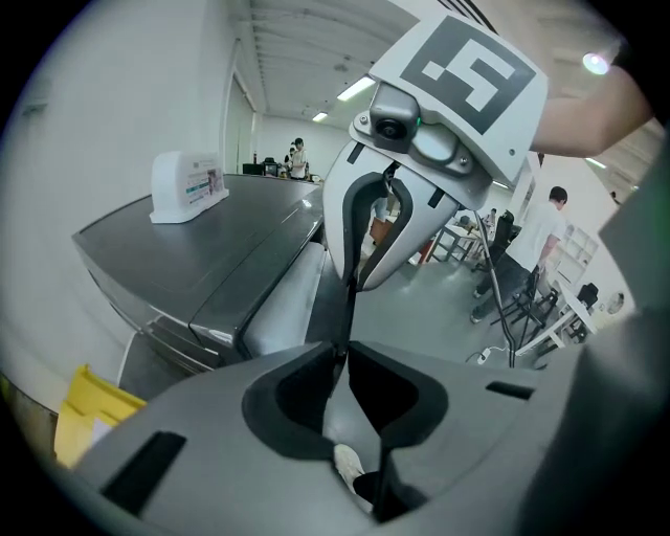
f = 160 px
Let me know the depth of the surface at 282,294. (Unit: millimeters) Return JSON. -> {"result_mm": 146}
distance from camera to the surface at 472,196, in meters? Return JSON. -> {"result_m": 0.077}
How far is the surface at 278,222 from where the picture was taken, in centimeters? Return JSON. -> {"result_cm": 21.1}
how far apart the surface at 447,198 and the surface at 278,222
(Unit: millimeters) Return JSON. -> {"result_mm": 200}
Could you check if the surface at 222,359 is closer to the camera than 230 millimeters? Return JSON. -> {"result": true}
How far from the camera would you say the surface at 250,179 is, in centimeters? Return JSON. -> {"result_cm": 47.3}
